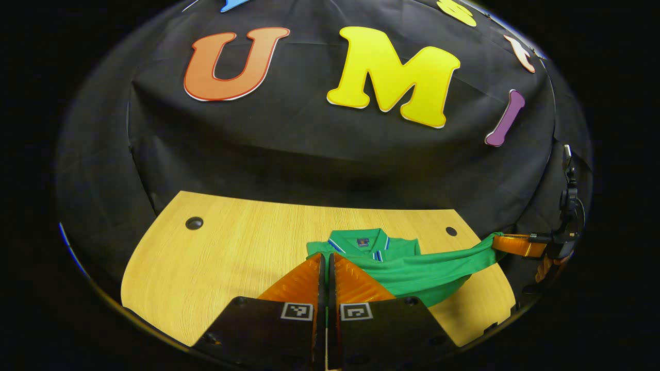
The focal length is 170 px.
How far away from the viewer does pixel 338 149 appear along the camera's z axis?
42.7 centimetres

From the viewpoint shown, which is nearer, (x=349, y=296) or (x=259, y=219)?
(x=349, y=296)

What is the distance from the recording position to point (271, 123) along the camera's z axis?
0.361 m

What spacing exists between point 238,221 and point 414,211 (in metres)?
0.581

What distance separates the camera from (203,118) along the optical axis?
0.308 metres

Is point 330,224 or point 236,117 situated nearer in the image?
point 236,117

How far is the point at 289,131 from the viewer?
1.252ft

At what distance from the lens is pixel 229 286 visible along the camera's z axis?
217 millimetres

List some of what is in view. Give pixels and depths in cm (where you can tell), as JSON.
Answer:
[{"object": "wooden table", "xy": [227, 248], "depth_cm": 29.9}, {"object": "green polo shirt", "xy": [412, 270]}, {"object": "black cloth wall", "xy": [309, 150], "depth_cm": 42.1}]

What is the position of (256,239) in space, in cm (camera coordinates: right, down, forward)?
(-17.8, 14.5, 34.8)

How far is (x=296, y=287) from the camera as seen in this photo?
88mm

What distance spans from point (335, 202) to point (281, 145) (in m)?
0.271

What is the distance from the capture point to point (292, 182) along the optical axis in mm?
480

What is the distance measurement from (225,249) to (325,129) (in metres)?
0.408

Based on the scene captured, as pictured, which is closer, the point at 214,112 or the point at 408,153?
the point at 214,112

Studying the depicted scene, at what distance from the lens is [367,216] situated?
49.5cm

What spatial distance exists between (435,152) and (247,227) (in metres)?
0.598

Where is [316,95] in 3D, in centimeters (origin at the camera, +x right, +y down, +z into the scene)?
(-3.2, -24.4, 33.0)
